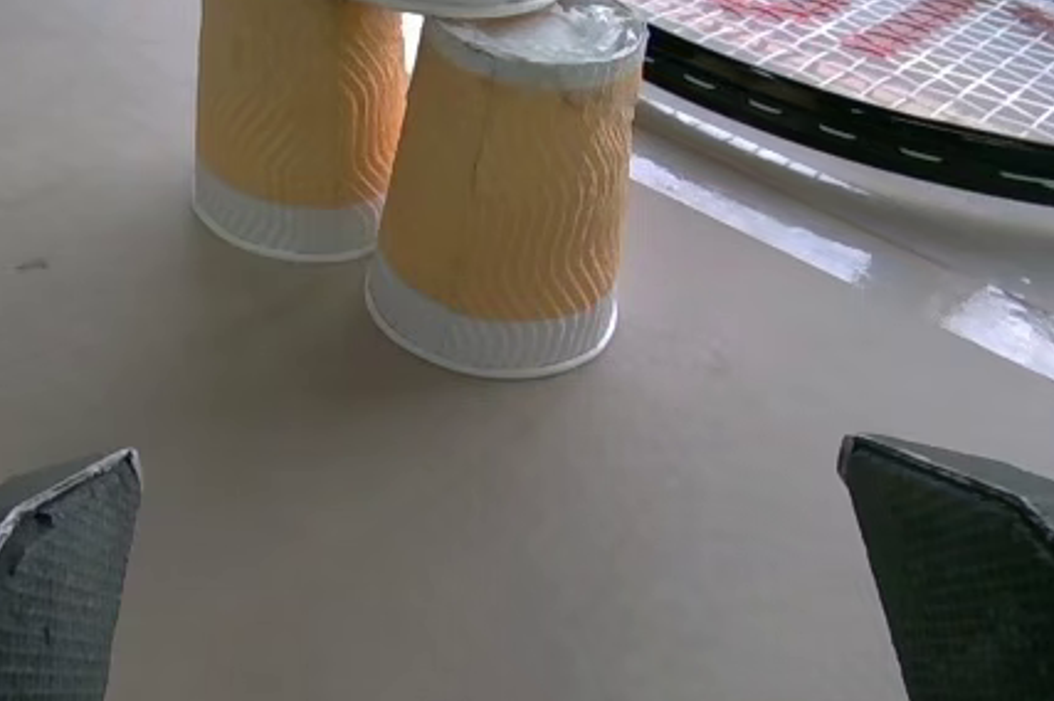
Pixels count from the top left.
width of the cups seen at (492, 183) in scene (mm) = 59
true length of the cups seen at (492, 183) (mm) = 89
